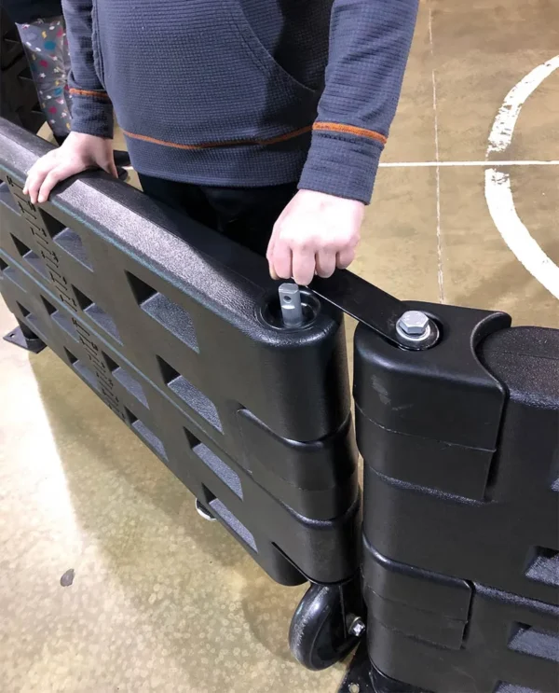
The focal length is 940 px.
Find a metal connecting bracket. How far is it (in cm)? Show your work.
Location: (378, 311)
Edge pixels: (317, 277), (436, 342)
Span in pixels = √((436 - 317)² + (342 - 277)²) = 136 px
True span ≈ 15.6 cm
Depth = focal length · true span / span in pixels = 940 · 15.6 / 136 = 107.8 cm
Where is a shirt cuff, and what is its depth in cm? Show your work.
Location: (342, 165)
Edge pixels: (305, 165), (377, 165)
Span in pixels = 377 - 305 = 72 px
True span ≈ 8.8 cm
Depth = focal length · true span / span in pixels = 940 · 8.8 / 72 = 114.9 cm
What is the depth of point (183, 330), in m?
1.309
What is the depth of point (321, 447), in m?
1.201
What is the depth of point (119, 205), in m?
1.328
